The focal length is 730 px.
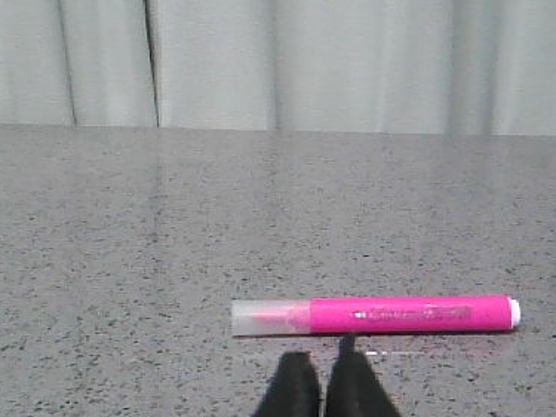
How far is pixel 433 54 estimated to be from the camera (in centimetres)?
63.7

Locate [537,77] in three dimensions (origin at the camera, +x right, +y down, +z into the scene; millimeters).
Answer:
(235, -118, 648)

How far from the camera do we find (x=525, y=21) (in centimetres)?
62.5

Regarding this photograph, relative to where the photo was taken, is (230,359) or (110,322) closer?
(230,359)

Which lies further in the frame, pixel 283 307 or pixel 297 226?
pixel 297 226

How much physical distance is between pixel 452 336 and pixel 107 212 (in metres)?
0.24

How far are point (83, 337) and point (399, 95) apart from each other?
0.41 metres

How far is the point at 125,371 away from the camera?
301mm

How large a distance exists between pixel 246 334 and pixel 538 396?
0.410 ft

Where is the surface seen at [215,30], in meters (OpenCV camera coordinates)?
(-0.053, -0.152, 0.626)

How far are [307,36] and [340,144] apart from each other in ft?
0.37

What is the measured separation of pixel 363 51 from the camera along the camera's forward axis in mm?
648

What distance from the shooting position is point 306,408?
0.303ft

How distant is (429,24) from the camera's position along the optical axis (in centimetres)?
62.4

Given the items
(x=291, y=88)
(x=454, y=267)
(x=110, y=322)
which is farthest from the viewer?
(x=291, y=88)

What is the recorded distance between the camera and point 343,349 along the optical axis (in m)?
0.32

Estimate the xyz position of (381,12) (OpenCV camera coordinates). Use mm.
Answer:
(90, -169, 624)

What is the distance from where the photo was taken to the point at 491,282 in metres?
0.38

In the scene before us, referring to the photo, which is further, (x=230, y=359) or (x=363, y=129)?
(x=363, y=129)

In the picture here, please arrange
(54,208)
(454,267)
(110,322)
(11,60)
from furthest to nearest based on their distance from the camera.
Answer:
1. (11,60)
2. (54,208)
3. (454,267)
4. (110,322)

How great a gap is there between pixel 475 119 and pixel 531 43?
8.5cm

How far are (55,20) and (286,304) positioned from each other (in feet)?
1.34

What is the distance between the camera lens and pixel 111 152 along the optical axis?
586 millimetres
